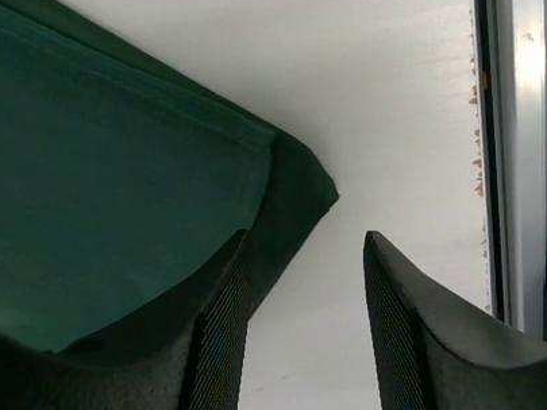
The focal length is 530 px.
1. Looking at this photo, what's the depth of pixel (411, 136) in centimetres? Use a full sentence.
Pixel (411, 136) appears at a camera distance of 16.3 cm.
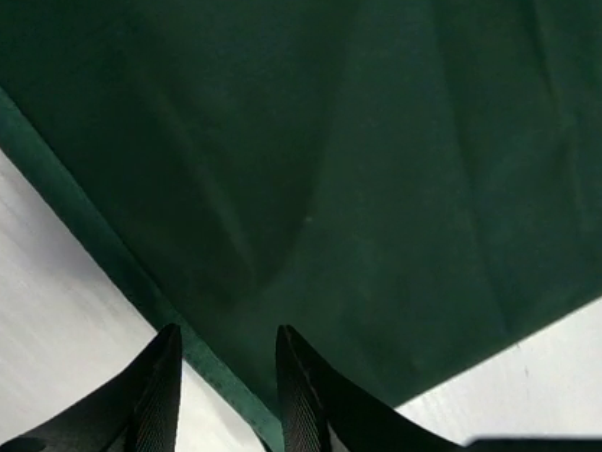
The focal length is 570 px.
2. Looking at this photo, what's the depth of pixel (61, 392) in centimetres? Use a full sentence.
Pixel (61, 392) appears at a camera distance of 15.7 cm.
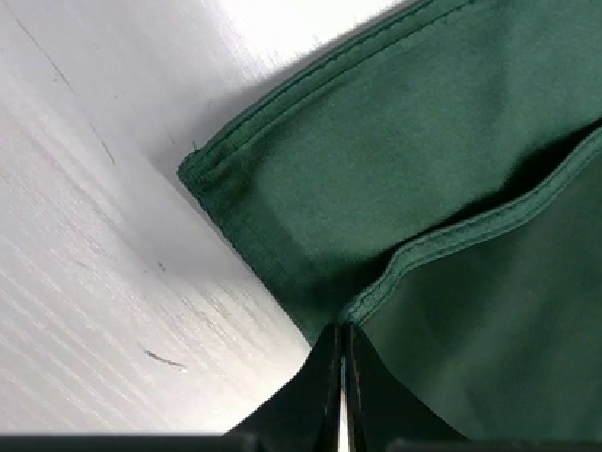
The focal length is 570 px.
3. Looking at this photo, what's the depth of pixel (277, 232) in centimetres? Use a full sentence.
Pixel (277, 232) appears at a camera distance of 14.7 cm.
